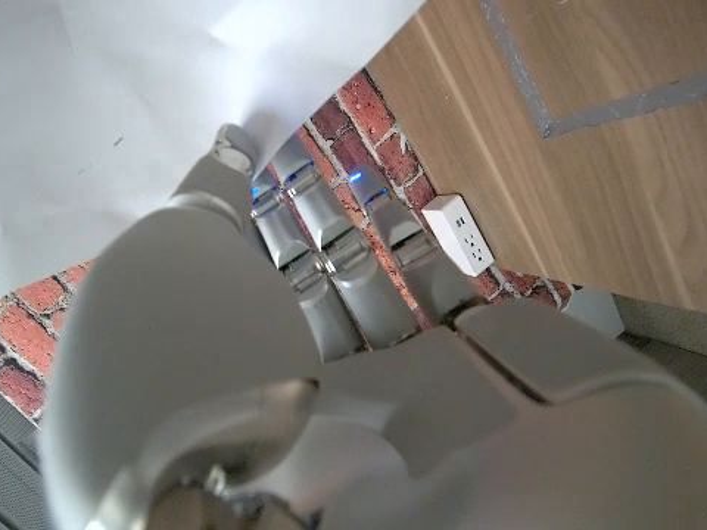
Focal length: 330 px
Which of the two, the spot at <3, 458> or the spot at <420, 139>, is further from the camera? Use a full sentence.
Seen from the camera, of the spot at <3, 458> and the spot at <420, 139> the further one is the spot at <3, 458>.
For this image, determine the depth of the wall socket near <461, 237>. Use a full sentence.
Measured from the camera, the wall socket near <461, 237> is 631 millimeters away.
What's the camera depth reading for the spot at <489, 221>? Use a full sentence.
The distance between the camera and the spot at <489, 221> comes out to 600 millimeters.
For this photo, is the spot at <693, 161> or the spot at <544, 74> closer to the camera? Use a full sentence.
Comparing the spot at <693, 161> with the spot at <544, 74>, the nearer to the camera is the spot at <693, 161>.
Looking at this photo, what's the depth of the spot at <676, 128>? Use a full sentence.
Judging by eye, the spot at <676, 128> is 311 millimeters from the camera.
